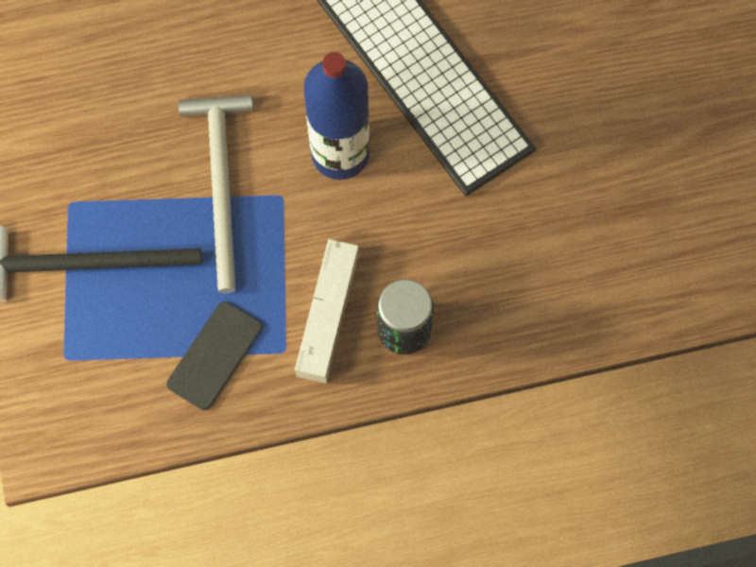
1. depth of the spot at (269, 155)
Options: 1.11 m | 2.30 m
2.30 m
2. Length of the straight line joining the hammer at pixel (219, 174) and the bottle at pixel (337, 116)?
Options: 0.28 m | 0.49 m
0.28 m
3. What's the distance to the phone at pixel (214, 355) from the camera position?
Options: 0.72 m | 2.20 m | 1.05 m | 1.52 m
2.20 m
